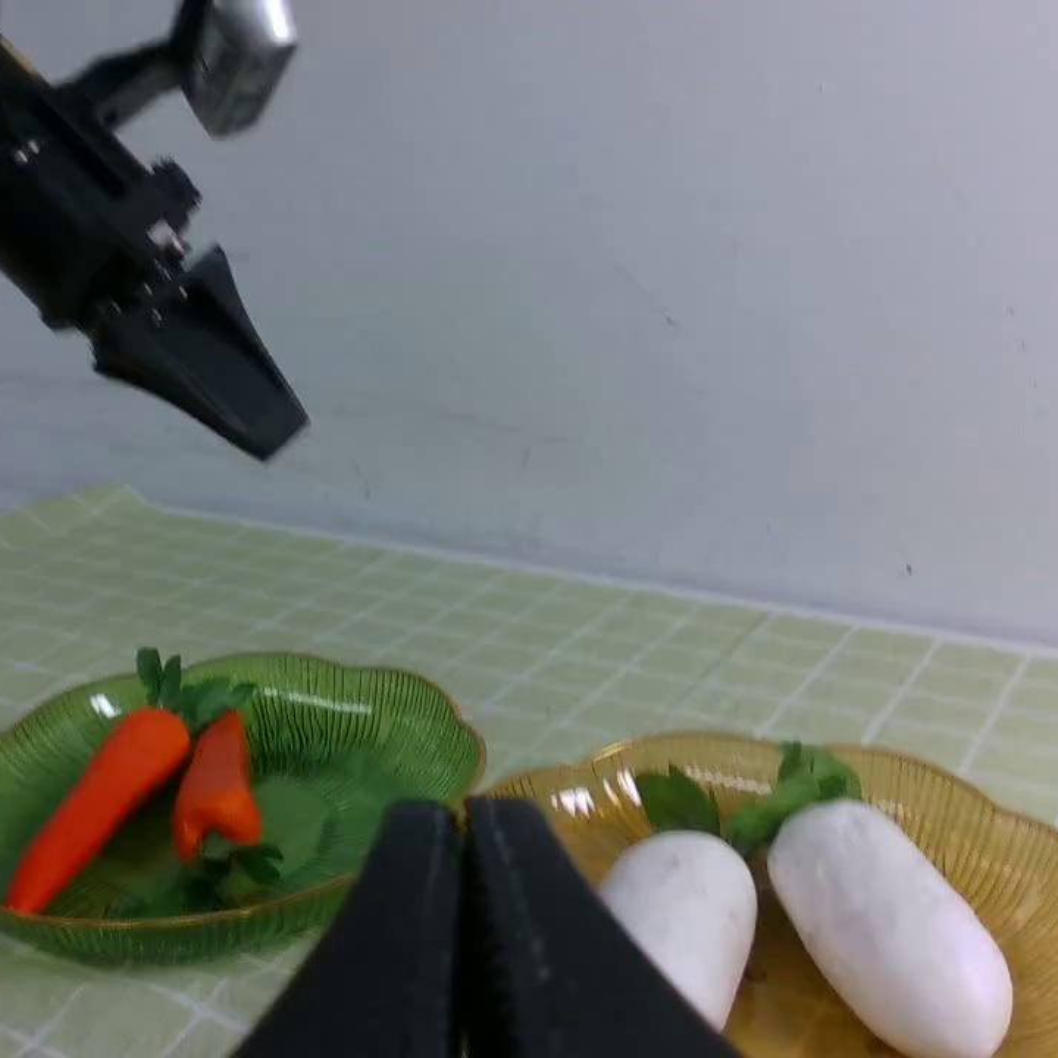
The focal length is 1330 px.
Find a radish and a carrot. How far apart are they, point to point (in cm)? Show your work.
Radish: pixel (902, 949), depth ≈ 43.8 cm
Carrot: pixel (218, 810), depth ≈ 57.0 cm
Gap in the image plane ≈ 24.5 cm
Depth gap = 57.0 − 43.8 = 13.2 cm
Distance = √(gap in the image plane² + depth gap²) = √(24.5² + 13.2²) = 27.8 cm
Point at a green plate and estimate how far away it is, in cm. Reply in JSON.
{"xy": [362, 736], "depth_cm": 66.4}
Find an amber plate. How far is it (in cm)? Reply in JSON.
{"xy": [1033, 879], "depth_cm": 50.1}
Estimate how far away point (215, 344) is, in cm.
45.6
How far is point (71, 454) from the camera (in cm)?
118.3
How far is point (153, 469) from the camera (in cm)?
113.2
